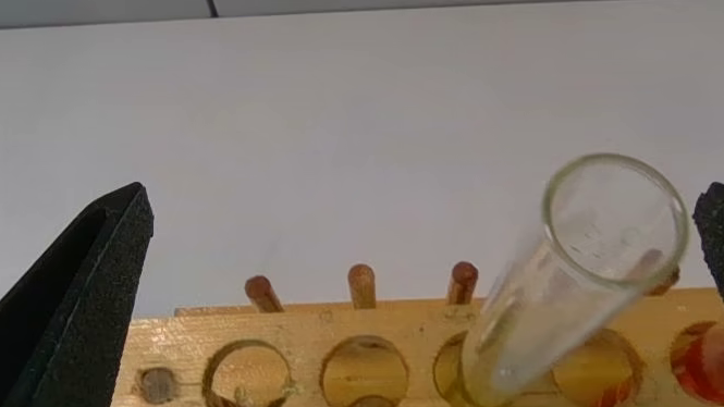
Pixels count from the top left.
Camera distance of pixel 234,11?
Its depth is about 35.5 cm.
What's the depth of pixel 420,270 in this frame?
Pixel 420,270 sits about 28.8 cm away.
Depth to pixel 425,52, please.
Around 34.2 cm.
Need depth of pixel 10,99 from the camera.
It's roughly 34.2 cm from the lens.
